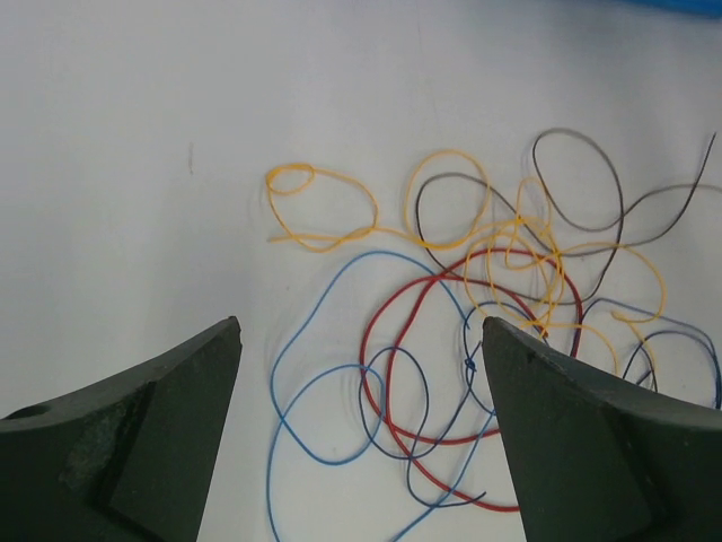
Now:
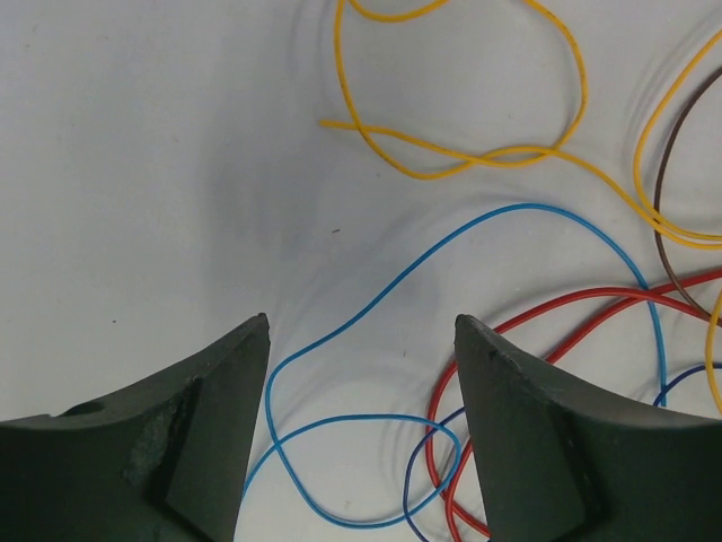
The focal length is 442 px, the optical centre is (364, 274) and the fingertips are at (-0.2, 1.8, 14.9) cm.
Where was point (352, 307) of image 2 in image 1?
[301, 321]
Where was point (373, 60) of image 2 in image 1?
[288, 209]
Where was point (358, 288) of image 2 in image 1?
[303, 312]
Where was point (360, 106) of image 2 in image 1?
[289, 227]
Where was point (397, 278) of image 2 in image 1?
[321, 301]
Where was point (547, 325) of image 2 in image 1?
[402, 306]
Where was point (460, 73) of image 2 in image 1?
[326, 207]
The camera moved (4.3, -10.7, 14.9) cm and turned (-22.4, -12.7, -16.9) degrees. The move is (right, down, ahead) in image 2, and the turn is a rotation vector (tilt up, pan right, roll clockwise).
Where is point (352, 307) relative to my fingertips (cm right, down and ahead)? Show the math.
Same point in image 1: (301, 321)
Lens distortion: small
Without the rotation = (301, 321) rotated by (22.4, 12.7, 16.9) degrees = (414, 140)
Disparity in y = 140 − 307 = -167 px
Pixels from centre = 140 − 274 = -134 px
Depth = (focal length × move down − pixels from centre × move ahead) / disparity = (442 × (-10.7) − (-134) × 14.9) / (-167) = (-4729.4 − (-1996.6)) / (-167) = -2732.8 / (-167) = 16.4 cm
Right of the camera = (x − centre x) × depth / focal length = (352 − 364) × 16.4 / 442 = -0.4 cm
Down from the camera = (y − centre y) × depth / focal length = (307 − 274) × 16.4 / 442 = 1.2 cm
From the fingertips = (right, down, depth) − fingertips = (-0.4, 1.2, 16.4) − (-0.2, 1.8, 14.9) = (-0.2, -0.6, 1.5) cm
Between the fingers? maybe
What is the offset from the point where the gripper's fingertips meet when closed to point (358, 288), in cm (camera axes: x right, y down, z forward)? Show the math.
Same point in image 1: (303, 312)
Lens distortion: small
Without the rotation = (303, 312) rotated by (22.4, 12.7, 16.9) degrees = (418, 131)
Disparity in y = 131 − 288 = -157 px
Pixels from centre = 131 − 274 = -143 px
Depth = (focal length × move down − pixels from centre × move ahead) / disparity = (442 × (-10.7) − (-143) × 14.9) / (-157) = (-4729.4 − (-2130.7)) / (-157) = -2598.7 / (-157) = 16.6 cm
Right of the camera = (x − centre x) × depth / focal length = (358 − 364) × 16.6 / 442 = -0.2 cm
Down from the camera = (y − centre y) × depth / focal length = (288 − 274) × 16.6 / 442 = 0.5 cm
From the fingertips = (right, down, depth) − fingertips = (-0.2, 0.5, 16.6) − (-0.2, 1.8, 14.9) = (0.0, -1.3, 1.7) cm
Between the fingers? no
